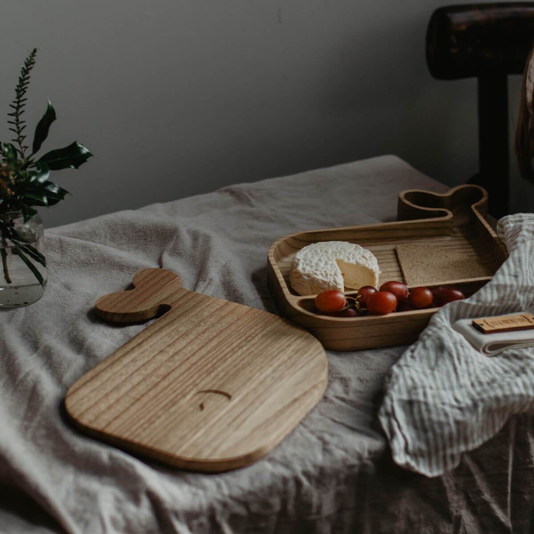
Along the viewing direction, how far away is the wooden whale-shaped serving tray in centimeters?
about 86.9cm

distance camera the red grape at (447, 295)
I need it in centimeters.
about 75.2cm

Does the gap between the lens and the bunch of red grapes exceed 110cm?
no

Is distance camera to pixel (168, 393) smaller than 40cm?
no

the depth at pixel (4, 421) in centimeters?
about 67.0cm

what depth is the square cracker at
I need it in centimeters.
about 83.1cm

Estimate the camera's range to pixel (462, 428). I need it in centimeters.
about 64.8cm

